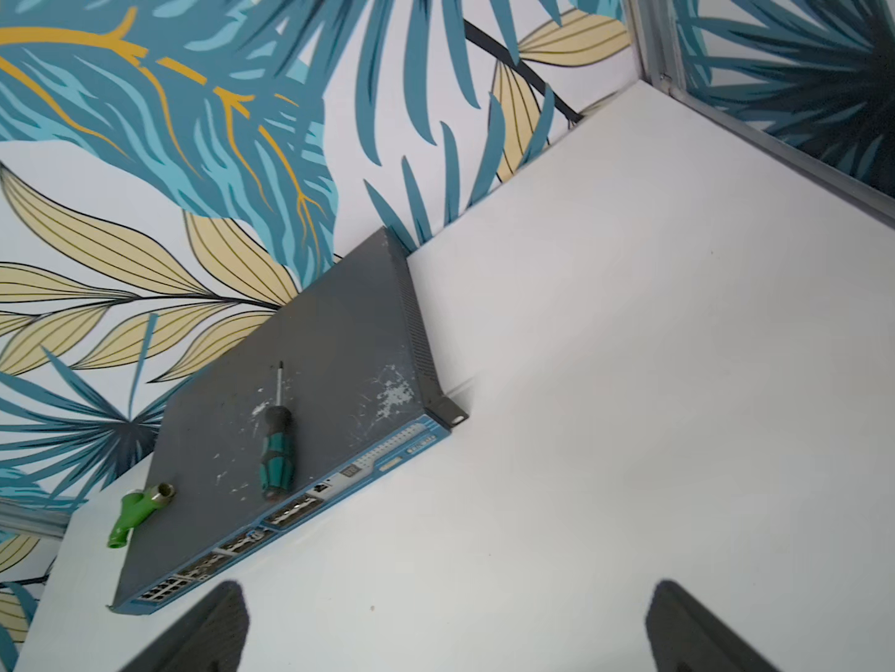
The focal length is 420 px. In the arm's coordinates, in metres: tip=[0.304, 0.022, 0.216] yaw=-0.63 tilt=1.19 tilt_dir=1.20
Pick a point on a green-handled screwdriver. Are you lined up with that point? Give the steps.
Green-handled screwdriver: at (279, 446)
Where the gripper would land if lowered straight down: (643, 666)
Offset right in the image ≈ -0.275 m
Offset up in the image ≈ 0.168 m
Image right, in the arm's axes = (cos(yaw), sin(yaw)) = (cos(-0.63), sin(-0.63)) = (0.808, -0.589)
Image up, in the arm's axes = (-sin(yaw), cos(yaw)) = (0.589, 0.808)
Move = offset right · image right + offset up · image up = -0.275 · (0.808, -0.589) + 0.168 · (0.589, 0.808) = (-0.123, 0.298) m
Goal = tip + move = (0.304, 0.022) + (-0.123, 0.298) = (0.181, 0.320) m
Distance to move = √((-0.123)² + 0.298²) = 0.322 m
Lined up (within 0.02 m)? 0.322 ≥ 0.02, so no
